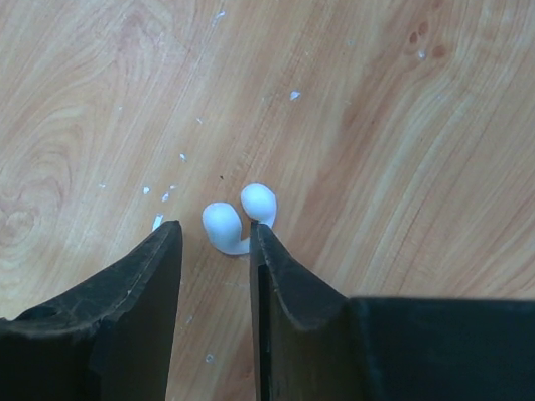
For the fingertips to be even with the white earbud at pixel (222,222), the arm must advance 0.3 inches.
